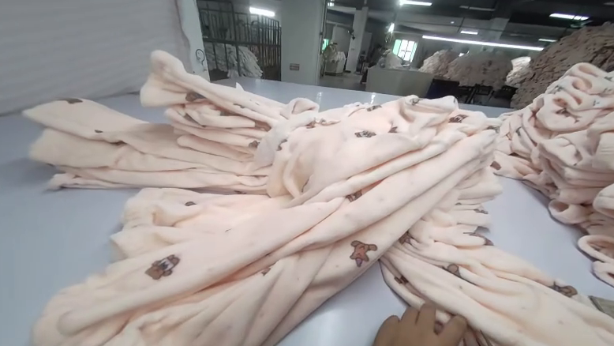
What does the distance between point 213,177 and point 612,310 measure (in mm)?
730

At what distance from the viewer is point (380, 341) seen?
0.234 m

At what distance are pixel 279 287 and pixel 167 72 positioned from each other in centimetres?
49.8

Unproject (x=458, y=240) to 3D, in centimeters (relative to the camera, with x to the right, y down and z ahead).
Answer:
(21.8, 13.0, 33.2)

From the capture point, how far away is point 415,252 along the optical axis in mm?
347

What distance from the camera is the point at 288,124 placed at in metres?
0.473

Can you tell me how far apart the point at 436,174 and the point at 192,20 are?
2.008 metres

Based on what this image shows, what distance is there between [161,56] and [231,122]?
18.5 cm

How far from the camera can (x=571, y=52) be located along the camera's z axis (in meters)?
3.029

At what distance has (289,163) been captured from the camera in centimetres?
44.4

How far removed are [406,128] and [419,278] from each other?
0.933 feet

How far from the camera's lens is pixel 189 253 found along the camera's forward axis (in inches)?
11.76

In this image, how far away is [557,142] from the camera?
0.541 m

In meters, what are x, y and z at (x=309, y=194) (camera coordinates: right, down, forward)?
(0.006, 0.044, 0.376)

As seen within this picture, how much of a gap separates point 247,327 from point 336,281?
11.3 centimetres

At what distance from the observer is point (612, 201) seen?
1.251 ft

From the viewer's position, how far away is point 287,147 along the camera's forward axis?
453mm

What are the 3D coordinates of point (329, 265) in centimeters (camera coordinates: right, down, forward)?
(2.9, 15.5, 30.5)
